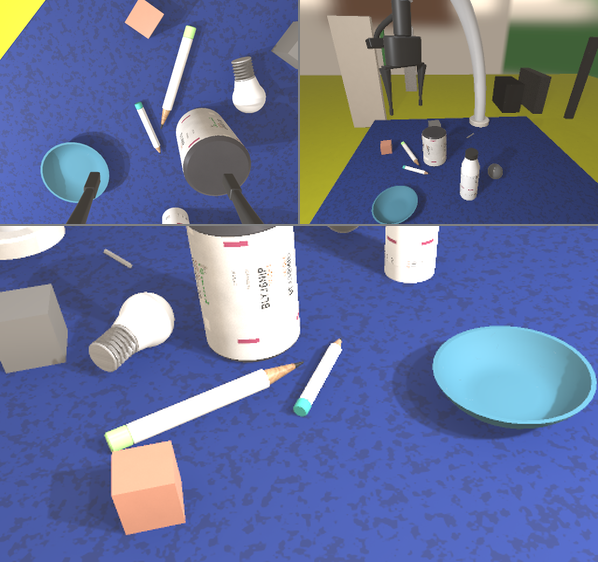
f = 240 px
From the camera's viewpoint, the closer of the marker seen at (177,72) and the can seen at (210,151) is the can.
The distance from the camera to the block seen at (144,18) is 11.4 in.
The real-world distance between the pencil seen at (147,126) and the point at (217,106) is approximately 4.2 in.
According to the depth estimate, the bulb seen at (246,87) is 12.2 in from the camera.
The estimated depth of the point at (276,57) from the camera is 13.0 in.
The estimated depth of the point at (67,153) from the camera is 15.0 in.
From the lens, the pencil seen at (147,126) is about 14.1 in away.
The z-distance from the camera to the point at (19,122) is 14.6 in.
